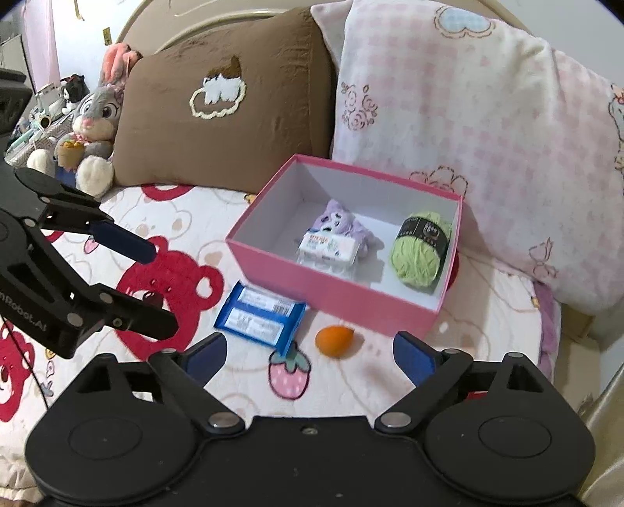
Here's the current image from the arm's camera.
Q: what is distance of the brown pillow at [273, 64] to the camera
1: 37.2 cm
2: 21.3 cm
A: 1
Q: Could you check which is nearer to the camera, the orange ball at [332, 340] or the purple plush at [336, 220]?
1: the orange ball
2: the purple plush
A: 1
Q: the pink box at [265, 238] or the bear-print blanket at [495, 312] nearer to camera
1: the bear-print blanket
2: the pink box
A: 1
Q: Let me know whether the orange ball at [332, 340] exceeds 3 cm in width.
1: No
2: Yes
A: 2
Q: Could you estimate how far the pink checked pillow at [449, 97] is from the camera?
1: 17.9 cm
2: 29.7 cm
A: 2
